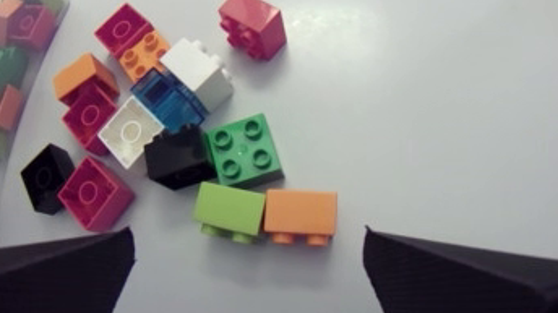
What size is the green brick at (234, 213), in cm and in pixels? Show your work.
True size: about 3.1 cm
Endpoints: (194, 205), (259, 219)
Apparent size = sqrt((259 - 194)^2 + (219 - 205)^2) = 66 px
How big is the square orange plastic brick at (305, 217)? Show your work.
True size: about 3.1 cm
Endpoints: (264, 216), (334, 219)
Apparent size = sqrt((334 - 264)^2 + (219 - 216)^2) = 70 px
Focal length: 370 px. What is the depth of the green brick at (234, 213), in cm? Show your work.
Depth = focal length * true size / apparent size = 370 * 3.1 / 66 = 17.4 cm
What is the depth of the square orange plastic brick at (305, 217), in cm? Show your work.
Depth = focal length * true size / apparent size = 370 * 3.1 / 70 = 16.4 cm
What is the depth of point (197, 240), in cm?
19.5
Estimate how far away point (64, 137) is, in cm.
23.5
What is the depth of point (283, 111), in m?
0.207
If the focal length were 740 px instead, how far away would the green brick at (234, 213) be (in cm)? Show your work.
Depth = focal length * true size / apparent size = 740 * 3.1 / 66 = 34.8 cm
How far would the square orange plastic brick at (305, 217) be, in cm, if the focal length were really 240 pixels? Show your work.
Depth = focal length * true size / apparent size = 240 * 3.1 / 70 = 10.6 cm
